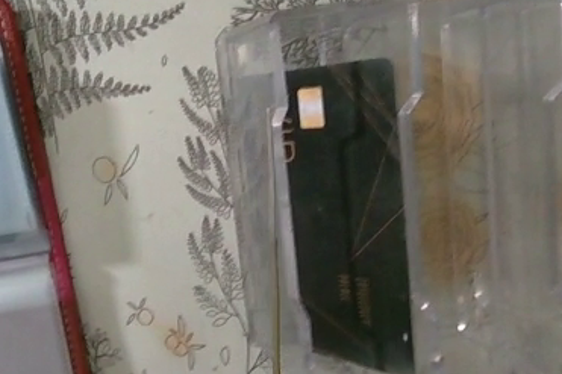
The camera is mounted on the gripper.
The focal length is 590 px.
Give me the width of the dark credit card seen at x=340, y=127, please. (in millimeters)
My estimate is 29 mm.
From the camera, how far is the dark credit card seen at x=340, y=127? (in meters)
It's roughly 0.153 m from the lens.
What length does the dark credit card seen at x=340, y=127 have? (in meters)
It's about 0.082 m long.
